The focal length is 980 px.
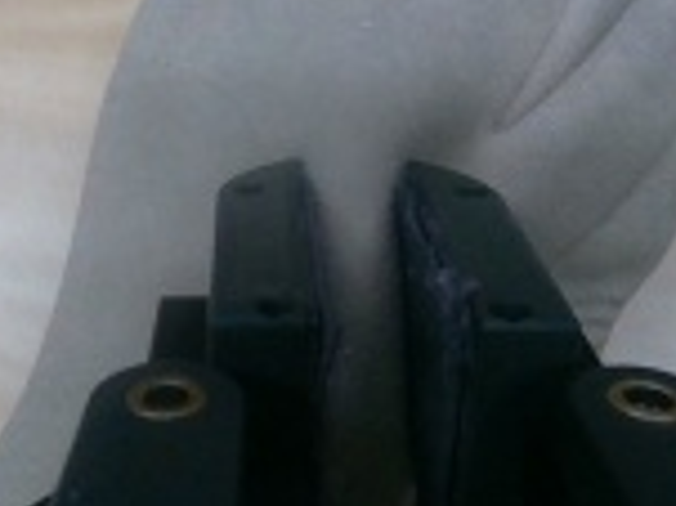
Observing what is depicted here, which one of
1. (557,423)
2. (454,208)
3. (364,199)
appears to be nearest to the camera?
(557,423)

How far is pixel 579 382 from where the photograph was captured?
7.4 cm

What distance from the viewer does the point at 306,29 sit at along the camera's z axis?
13.8 centimetres

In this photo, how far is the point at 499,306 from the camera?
3.08 inches

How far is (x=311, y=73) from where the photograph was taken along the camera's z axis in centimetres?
13.2

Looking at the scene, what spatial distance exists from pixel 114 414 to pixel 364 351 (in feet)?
0.122

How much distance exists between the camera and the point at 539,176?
0.133m

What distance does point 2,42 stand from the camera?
18.7 centimetres

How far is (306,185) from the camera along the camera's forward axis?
0.105 metres

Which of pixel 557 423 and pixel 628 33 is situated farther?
pixel 628 33

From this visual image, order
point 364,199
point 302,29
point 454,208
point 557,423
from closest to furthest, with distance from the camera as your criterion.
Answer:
point 557,423, point 454,208, point 364,199, point 302,29

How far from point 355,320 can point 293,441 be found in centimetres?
2.7

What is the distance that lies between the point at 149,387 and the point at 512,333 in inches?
1.08

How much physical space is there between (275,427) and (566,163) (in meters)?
0.071

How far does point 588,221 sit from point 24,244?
94mm

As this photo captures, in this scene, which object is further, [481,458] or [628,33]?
[628,33]

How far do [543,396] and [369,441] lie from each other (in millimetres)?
25

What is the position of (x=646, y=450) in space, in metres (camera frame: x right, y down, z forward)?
(0.020, 0.013, 0.066)

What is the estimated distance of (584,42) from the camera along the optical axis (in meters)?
0.135

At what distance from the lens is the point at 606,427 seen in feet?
0.226

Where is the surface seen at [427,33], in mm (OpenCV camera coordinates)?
(12, -29, 129)

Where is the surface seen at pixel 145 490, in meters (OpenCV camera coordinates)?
(-0.012, 0.015, 0.061)
